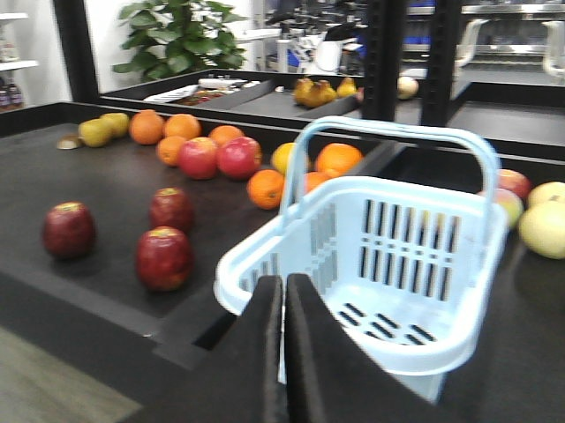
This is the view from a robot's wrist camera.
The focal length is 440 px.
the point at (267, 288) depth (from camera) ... 11 centimetres
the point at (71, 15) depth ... 140 centimetres
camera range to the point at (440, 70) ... 88 centimetres
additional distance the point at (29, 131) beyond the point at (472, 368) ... 95 centimetres
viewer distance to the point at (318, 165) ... 90 centimetres
